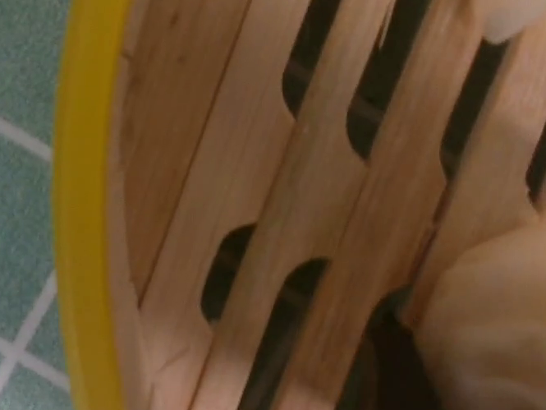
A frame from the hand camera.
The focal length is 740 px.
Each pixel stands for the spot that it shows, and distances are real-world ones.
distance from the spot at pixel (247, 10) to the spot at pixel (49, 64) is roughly 5.1 cm
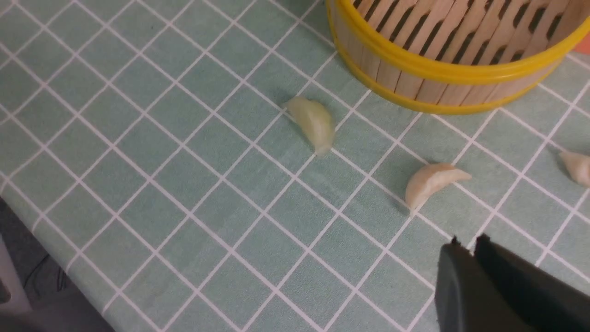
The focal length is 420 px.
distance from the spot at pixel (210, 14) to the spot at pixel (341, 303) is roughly 29.6 cm
